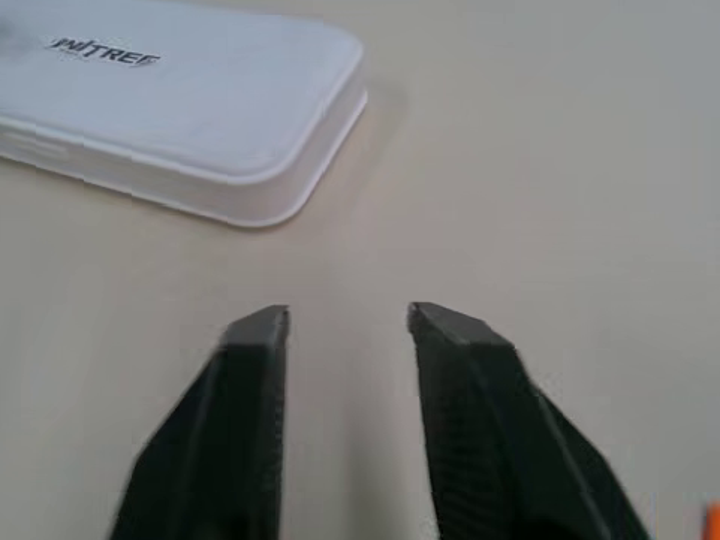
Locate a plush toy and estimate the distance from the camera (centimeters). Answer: Not visible.
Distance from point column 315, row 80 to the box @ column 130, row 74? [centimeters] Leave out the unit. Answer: 6.2
